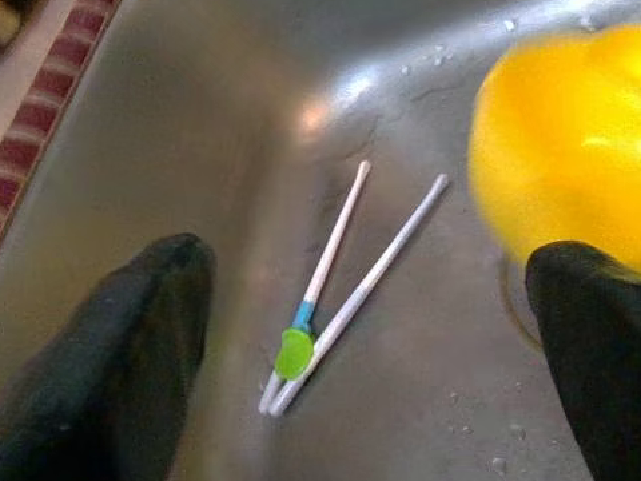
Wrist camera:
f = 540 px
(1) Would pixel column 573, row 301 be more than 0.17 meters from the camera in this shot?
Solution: No.
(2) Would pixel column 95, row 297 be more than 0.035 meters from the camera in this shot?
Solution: Yes.
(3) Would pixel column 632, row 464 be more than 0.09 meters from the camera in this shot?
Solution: No.
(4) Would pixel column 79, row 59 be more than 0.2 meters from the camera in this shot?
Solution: Yes.
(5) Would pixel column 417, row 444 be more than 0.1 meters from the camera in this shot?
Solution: Yes.
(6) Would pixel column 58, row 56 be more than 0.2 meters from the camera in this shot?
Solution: Yes.
